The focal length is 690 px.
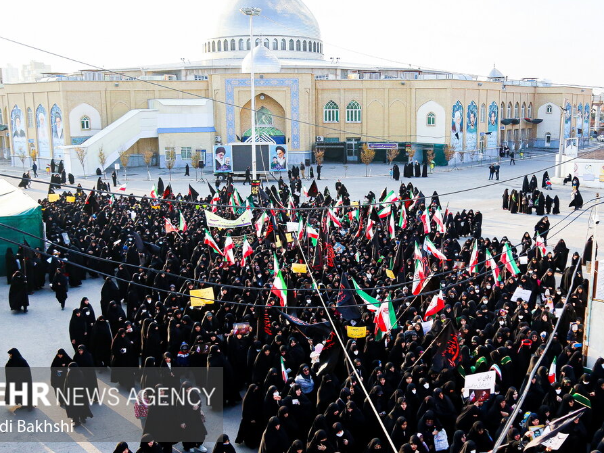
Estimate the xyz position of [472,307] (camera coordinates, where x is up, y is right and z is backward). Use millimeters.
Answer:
(-1319, 2758, -10944)

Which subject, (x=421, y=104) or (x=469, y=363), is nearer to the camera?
(x=469, y=363)

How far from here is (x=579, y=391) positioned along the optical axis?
7.54 metres

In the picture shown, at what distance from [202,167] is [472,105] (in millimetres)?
17334

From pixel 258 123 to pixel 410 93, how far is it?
31.8ft

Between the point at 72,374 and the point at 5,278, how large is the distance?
28.9 feet

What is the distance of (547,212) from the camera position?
23486 mm

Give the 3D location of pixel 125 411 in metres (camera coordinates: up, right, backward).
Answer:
(-2.44, -2.31, -9.20)

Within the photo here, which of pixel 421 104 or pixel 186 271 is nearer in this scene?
pixel 186 271

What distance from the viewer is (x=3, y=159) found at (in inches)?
1981

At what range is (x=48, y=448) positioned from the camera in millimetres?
8221

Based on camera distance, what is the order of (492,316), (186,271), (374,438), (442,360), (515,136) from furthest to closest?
(515,136) > (186,271) > (492,316) > (442,360) > (374,438)

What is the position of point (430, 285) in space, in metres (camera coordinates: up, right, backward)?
(-1.14, 2.49, -13.15)

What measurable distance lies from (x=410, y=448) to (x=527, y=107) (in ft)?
163

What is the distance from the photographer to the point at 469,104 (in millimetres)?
42760

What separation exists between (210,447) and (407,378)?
8.15 feet

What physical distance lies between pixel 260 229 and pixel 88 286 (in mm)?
4143

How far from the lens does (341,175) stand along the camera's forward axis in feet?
121

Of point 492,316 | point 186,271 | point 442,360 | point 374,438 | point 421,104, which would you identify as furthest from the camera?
point 421,104

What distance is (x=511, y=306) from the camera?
1100 cm

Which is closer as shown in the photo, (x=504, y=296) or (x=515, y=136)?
(x=504, y=296)

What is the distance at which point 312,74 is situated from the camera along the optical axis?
42.0 m

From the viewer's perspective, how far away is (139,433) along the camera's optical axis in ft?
28.1
